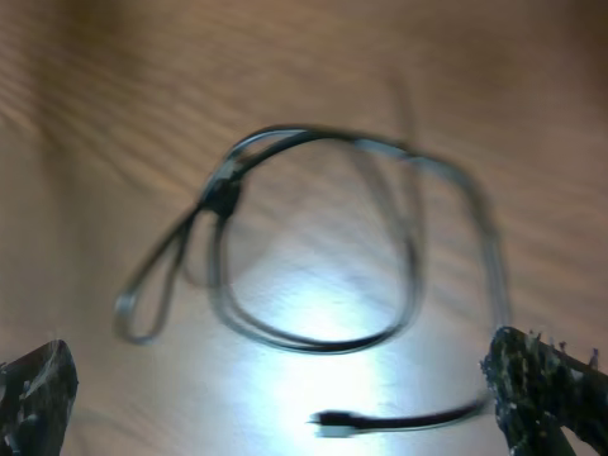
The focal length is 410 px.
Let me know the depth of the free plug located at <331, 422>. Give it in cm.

24.9 cm.

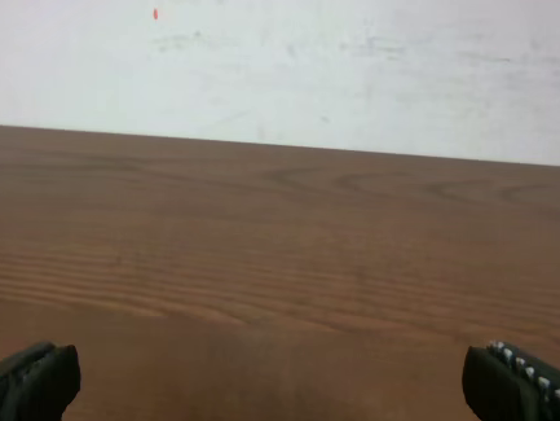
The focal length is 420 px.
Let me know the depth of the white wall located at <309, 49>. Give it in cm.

54.7 cm.

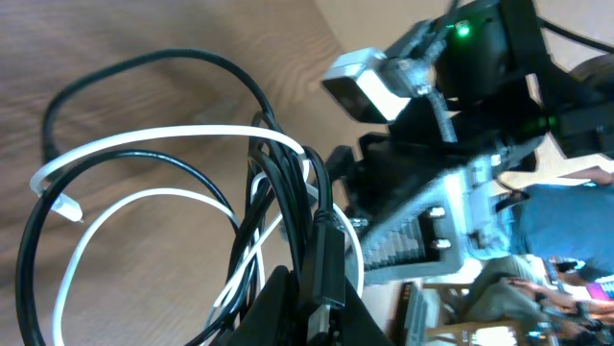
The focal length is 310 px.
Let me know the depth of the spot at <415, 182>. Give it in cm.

16.8 cm.

